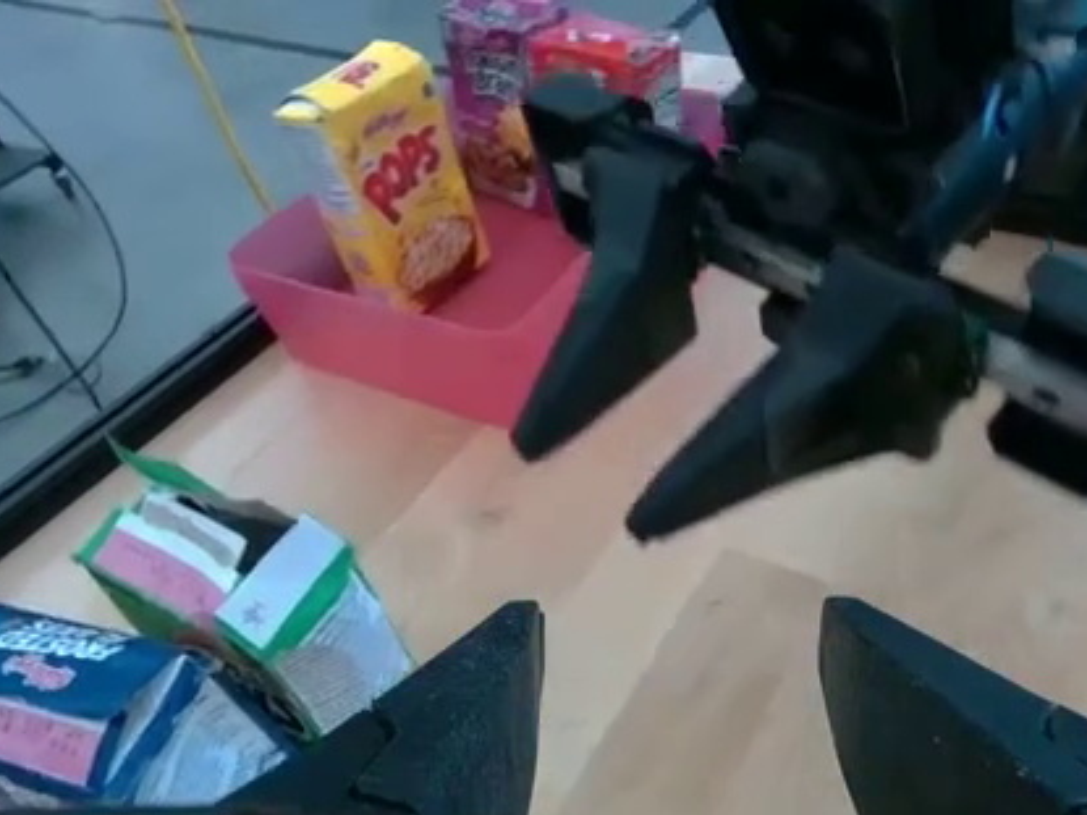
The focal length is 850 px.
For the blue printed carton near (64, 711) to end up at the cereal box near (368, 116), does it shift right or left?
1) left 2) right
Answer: 2
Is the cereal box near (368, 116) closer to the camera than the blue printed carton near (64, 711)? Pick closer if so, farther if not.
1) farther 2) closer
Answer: 1
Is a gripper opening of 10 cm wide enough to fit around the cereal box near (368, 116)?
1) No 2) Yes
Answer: 2
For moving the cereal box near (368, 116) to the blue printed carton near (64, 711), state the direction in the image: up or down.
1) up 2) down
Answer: 2
